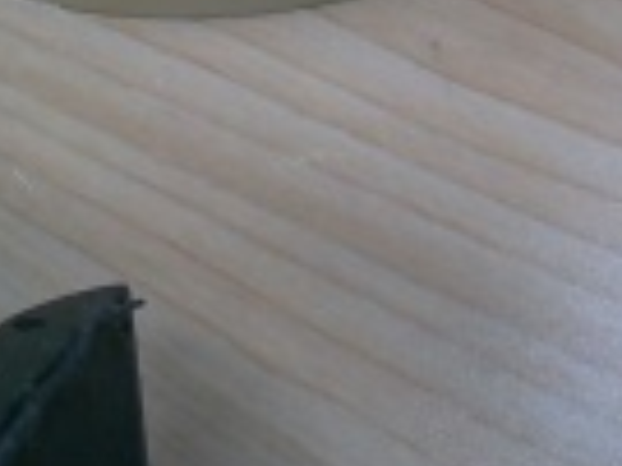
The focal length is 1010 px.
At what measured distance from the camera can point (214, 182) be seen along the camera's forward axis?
124mm

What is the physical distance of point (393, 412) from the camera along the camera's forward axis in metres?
0.106

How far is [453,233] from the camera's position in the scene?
0.116m

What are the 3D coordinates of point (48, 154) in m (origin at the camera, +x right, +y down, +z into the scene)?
(-0.032, -0.009, 0.128)

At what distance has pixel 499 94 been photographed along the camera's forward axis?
12.6 cm

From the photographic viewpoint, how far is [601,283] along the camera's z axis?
111 millimetres

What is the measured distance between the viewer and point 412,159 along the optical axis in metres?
0.122

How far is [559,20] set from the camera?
0.431 feet

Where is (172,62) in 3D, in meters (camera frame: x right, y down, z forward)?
(-0.017, -0.022, 0.134)

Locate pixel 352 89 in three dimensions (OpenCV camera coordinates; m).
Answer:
(0.006, -0.018, 0.129)

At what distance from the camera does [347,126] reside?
0.412 ft

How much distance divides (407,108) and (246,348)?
0.122 ft

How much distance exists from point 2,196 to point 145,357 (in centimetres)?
2.9

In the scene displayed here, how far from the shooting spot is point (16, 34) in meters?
0.139

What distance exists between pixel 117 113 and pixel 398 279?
0.141ft
